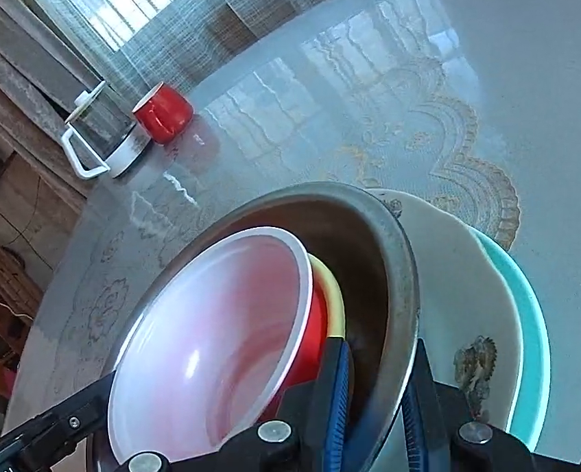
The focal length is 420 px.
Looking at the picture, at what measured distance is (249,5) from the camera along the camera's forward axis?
101.6cm

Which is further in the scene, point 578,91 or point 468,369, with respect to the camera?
point 578,91

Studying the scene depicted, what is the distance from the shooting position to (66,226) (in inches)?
64.77

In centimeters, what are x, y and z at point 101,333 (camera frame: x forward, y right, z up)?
(44.1, -22.1, -10.8)

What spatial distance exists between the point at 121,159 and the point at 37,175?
1009mm

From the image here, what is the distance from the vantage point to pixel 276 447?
75mm

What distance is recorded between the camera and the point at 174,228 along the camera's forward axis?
18.50 inches

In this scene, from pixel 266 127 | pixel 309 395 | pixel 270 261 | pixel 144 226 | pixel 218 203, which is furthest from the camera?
pixel 144 226

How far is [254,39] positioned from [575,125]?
1045 millimetres

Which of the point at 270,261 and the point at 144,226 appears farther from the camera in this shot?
the point at 144,226

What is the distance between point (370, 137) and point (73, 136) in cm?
63.3

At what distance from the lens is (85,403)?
0.179 meters

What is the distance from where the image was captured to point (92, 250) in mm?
645

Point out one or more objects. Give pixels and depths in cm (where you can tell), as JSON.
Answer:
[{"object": "red bowl", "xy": [315, 328], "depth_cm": 12.3}, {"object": "teal plate", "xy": [529, 328]}, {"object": "yellow bowl", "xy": [334, 298], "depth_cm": 13.0}, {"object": "white patterned plate", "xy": [471, 308], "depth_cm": 14.0}]

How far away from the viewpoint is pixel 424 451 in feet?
0.231

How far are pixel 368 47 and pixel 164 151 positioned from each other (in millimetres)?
400

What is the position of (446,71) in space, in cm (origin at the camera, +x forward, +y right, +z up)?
(33.1, 13.2, 14.6)

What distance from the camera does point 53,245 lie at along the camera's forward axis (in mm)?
1713
